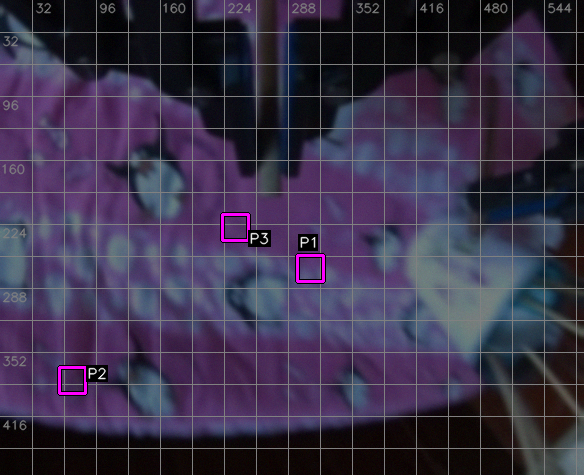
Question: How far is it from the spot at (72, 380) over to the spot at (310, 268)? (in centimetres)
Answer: 19.1

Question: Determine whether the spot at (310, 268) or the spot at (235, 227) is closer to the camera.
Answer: spot at (235, 227)

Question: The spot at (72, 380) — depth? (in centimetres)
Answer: 18.2

